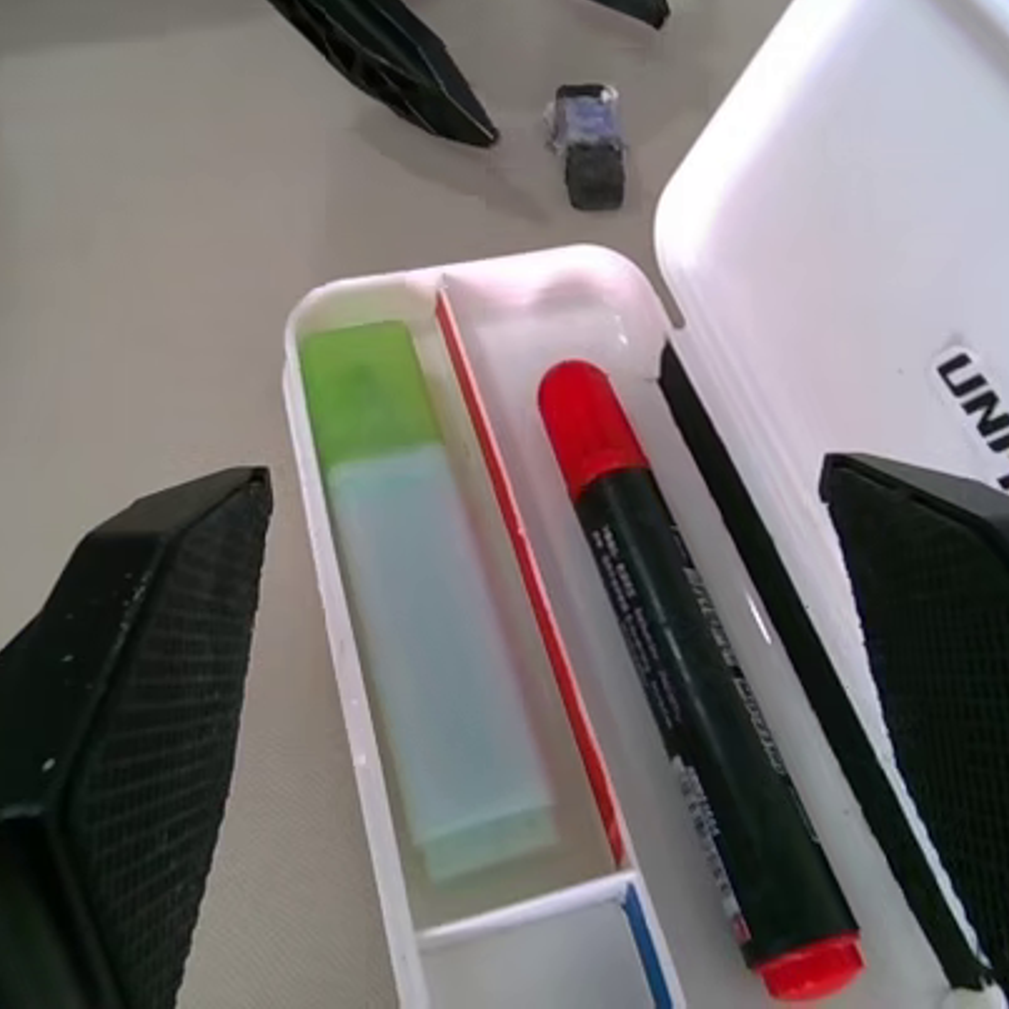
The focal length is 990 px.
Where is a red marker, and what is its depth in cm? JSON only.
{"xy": [782, 902], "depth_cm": 15.3}
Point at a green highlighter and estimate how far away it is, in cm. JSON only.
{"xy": [466, 759], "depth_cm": 16.8}
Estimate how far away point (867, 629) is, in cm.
9.6
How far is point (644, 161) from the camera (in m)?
0.29
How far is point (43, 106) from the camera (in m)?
0.29
